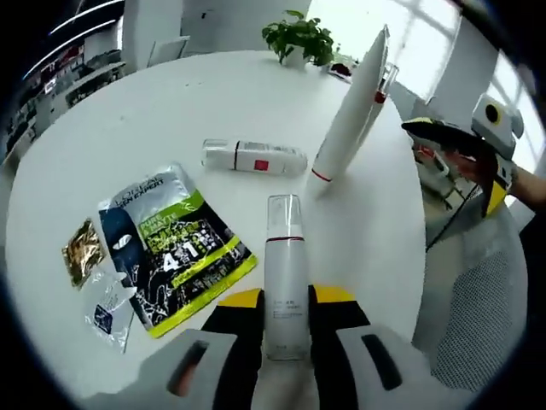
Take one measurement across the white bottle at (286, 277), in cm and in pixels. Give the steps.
True size ≈ 2.8 cm
Endpoints: (264, 277), (308, 277)
Apparent size = 308 - 264 = 44 px
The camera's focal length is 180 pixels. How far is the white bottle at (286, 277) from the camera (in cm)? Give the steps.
Distance from the camera = focal length * true size / apparent size = 180 * 2.8 / 44 = 11.5 cm
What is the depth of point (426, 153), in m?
1.20
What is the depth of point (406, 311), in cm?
14.3
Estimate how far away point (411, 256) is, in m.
0.19
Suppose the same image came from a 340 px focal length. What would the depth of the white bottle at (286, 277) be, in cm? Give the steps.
Distance from the camera = focal length * true size / apparent size = 340 * 2.8 / 44 = 21.6 cm
